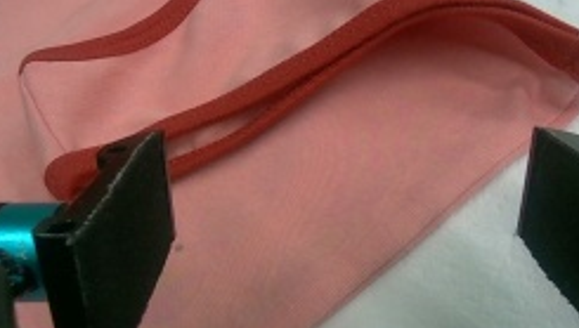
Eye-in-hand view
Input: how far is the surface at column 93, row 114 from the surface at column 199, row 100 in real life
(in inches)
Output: Roughly 1.3 inches.
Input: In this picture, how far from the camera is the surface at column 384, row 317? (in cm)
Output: Roughly 11.7 centimetres.
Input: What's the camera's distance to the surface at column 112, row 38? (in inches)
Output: Roughly 7.1 inches.
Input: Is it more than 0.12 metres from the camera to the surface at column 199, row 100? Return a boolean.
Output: True
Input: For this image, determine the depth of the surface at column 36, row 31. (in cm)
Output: Roughly 21.3 centimetres.
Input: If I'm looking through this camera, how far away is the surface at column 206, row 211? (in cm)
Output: Roughly 13.8 centimetres.
